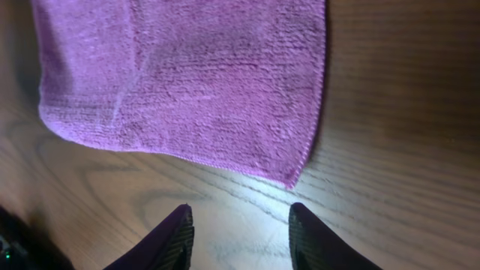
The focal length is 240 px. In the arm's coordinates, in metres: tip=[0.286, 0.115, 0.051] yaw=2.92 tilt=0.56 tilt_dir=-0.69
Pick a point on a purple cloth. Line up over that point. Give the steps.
Purple cloth: pixel (182, 78)
Going straight down, the gripper lands at: (286, 176)
Offset right in the picture: about -0.072 m
Offset up in the picture: about 0.057 m
Picture right, in the arm's axes = (cos(yaw), sin(yaw)) = (cos(2.92), sin(2.92)) = (-0.976, 0.220)
Picture up, in the arm's axes = (-sin(yaw), cos(yaw)) = (-0.220, -0.976)
Move = offset right * picture right + offset up * picture up = -0.072 * (-0.976, 0.220) + 0.057 * (-0.220, -0.976) = (0.058, -0.071) m
Target = tip + move = (0.286, 0.115) + (0.058, -0.071) = (0.344, 0.044) m
Length of the move = sqrt(0.058^2 + (-0.071)^2) = 0.092 m
Lined up before the move (within 0.02 m)? 0.092 >= 0.02, so no
